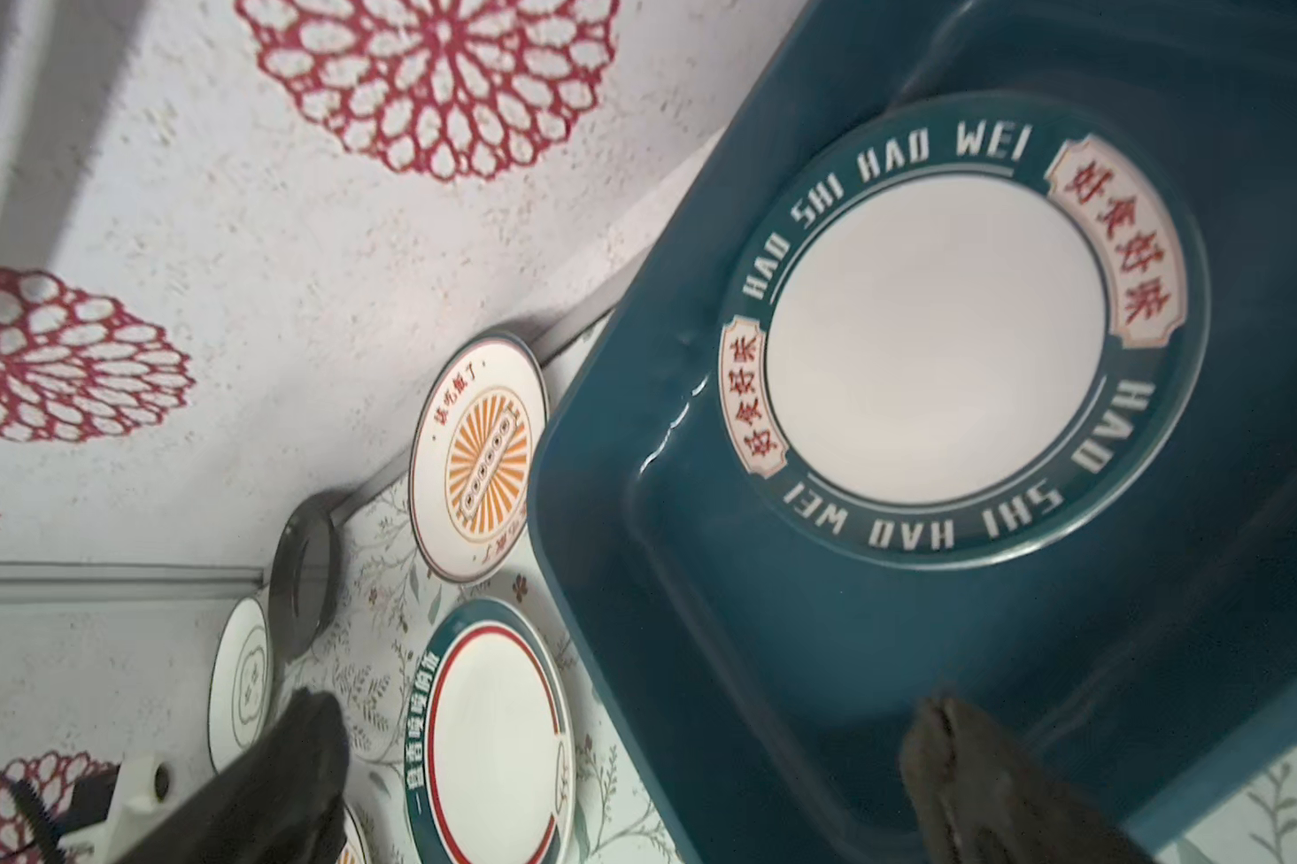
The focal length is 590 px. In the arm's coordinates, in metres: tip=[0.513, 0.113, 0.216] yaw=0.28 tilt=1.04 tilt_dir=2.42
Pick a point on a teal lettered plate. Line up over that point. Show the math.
Teal lettered plate: at (961, 342)
Going straight down, the gripper lands at: (972, 662)
Gap right in the image ≈ 0.020 m
Gap up in the image ≈ 0.114 m
Image right, in the arm's axes = (cos(yaw), sin(yaw)) = (cos(0.28), sin(0.28)) = (0.961, 0.276)
Image up, in the arm's axes = (-sin(yaw), cos(yaw)) = (-0.276, 0.961)
Move = gap right · image right + gap up · image up = 0.020 · (0.961, 0.276) + 0.114 · (-0.276, 0.961) = (-0.012, 0.115) m
New position = tip + move = (0.513, 0.113) + (-0.012, 0.115) = (0.501, 0.228) m
Length of the move = √((-0.012)² + 0.115²) = 0.116 m
Lined up to begin with (within 0.02 m)? 0.116 ≥ 0.02, so no
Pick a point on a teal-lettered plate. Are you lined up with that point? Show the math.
Teal-lettered plate: at (490, 762)
Going straight down, the gripper lands at: (972, 662)
Gap right in the image ≈ -0.310 m
Gap up in the image ≈ -0.068 m
Image right, in the arm's axes = (cos(yaw), sin(yaw)) = (cos(0.28), sin(0.28)) = (0.961, 0.276)
Image up, in the arm's axes = (-sin(yaw), cos(yaw)) = (-0.276, 0.961)
Move = gap right · image right + gap up · image up = -0.310 · (0.961, 0.276) + (-0.068) · (-0.276, 0.961) = (-0.279, -0.151) m
New position = tip + move = (0.513, 0.113) + (-0.279, -0.151) = (0.234, -0.038) m
Length of the move = √((-0.279)² + (-0.151)²) = 0.317 m
Lined up (within 0.02 m)? 0.317 ≥ 0.02, so no
